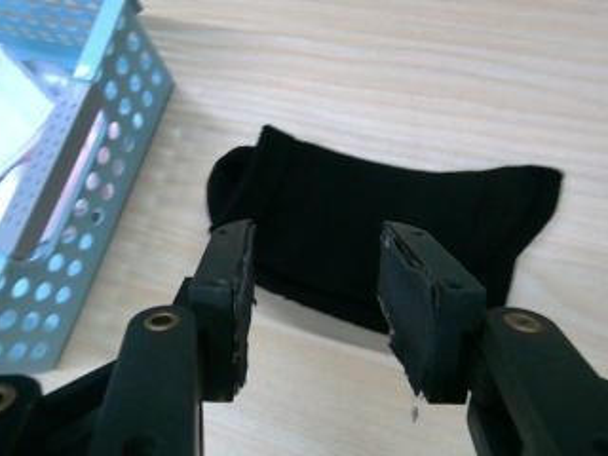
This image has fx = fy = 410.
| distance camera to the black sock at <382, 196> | 22.8 centimetres |
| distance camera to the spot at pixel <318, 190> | 23.2 centimetres |
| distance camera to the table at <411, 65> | 24.9 centimetres |
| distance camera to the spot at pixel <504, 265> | 21.0 centimetres |
